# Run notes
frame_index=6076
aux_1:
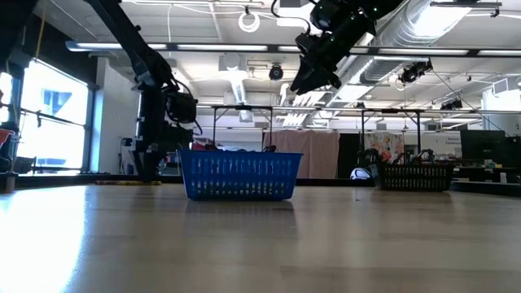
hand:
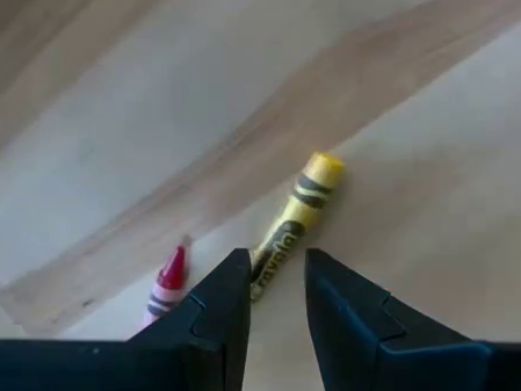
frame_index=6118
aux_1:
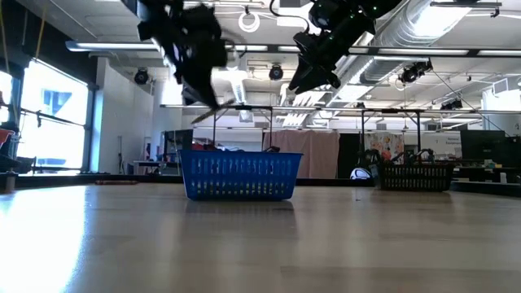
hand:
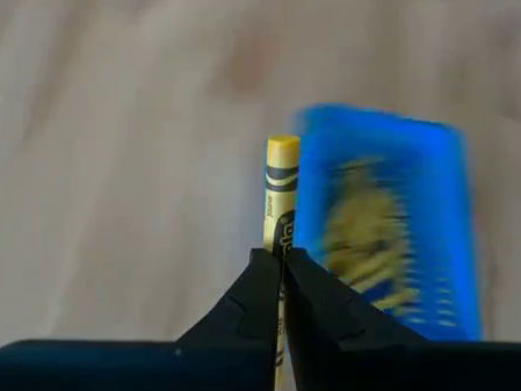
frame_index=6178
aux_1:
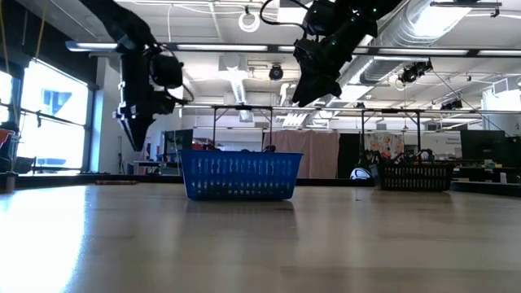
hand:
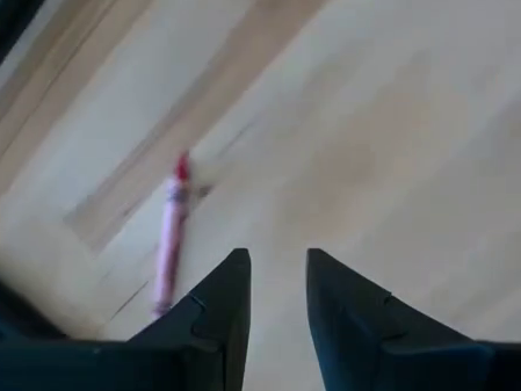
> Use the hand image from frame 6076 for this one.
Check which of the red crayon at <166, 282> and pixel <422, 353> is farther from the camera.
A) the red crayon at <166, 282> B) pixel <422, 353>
A
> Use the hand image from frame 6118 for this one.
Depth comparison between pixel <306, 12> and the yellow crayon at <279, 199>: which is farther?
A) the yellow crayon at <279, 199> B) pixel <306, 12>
B
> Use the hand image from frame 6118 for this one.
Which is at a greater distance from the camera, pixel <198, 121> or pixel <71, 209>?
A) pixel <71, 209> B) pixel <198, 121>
B
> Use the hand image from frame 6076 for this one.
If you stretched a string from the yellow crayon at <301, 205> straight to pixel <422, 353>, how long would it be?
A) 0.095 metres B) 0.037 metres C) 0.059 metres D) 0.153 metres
C
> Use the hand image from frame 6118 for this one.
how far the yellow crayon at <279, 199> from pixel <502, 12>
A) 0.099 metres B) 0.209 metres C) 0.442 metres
C
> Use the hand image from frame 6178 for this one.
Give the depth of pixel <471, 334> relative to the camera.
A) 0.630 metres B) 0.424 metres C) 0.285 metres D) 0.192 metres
D
